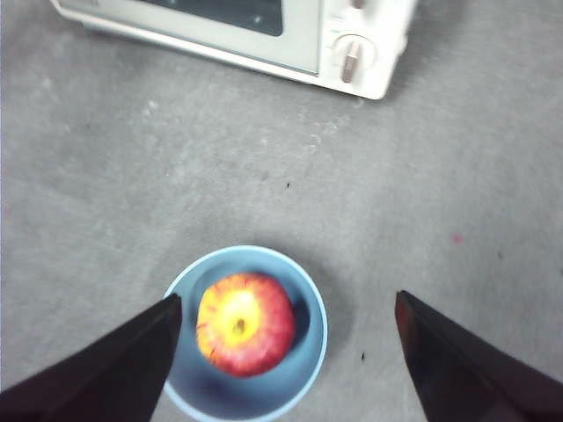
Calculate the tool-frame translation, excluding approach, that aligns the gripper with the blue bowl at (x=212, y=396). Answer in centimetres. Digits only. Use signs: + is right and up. (-5.5, -15.4)
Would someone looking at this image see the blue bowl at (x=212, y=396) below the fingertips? yes
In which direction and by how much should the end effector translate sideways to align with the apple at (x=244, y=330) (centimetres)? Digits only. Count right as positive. -3.0
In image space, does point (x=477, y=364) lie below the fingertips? yes
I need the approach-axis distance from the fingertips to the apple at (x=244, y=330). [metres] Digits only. 0.115
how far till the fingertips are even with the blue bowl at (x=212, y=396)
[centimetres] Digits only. 11.2
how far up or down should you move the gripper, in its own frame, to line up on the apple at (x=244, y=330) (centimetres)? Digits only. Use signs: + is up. -9.9
